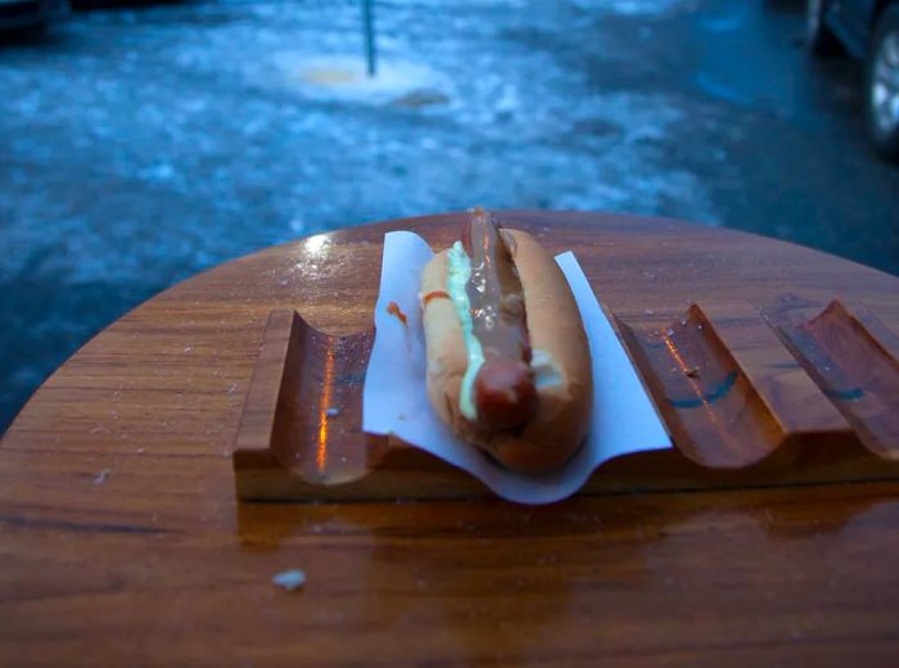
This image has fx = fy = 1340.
The depth of the spot at pixel [846, 288] is 64.7cm.
From the viewpoint of this photo, the white sauce on hot dog at [465, 321] is 53.4cm away.
The real-world distance between the hot dog bun at [547, 362] and the hot dog at [506, 348] is approximately 1.7cm.
